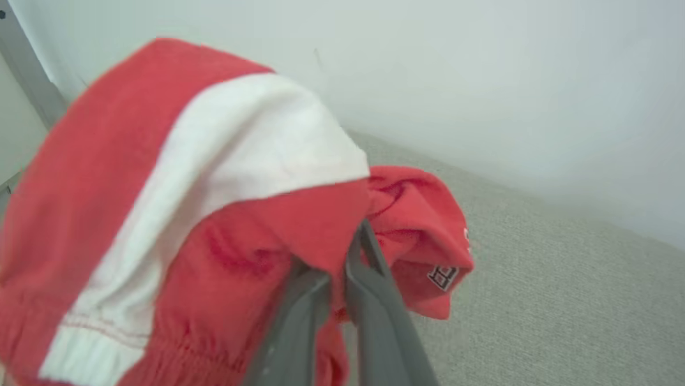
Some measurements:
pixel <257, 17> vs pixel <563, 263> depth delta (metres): 0.18
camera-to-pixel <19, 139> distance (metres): 0.56
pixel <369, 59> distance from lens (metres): 0.42
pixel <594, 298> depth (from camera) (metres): 0.23
